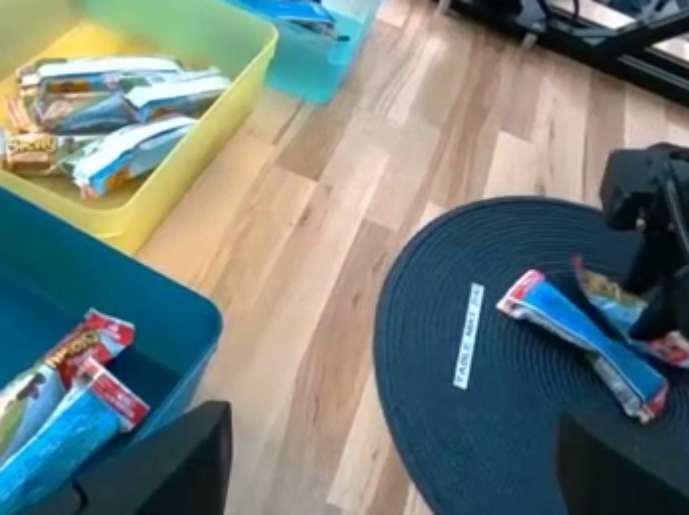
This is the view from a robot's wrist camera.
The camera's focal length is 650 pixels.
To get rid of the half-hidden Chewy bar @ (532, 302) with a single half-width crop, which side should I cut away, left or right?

right

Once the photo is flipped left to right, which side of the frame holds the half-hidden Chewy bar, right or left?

left

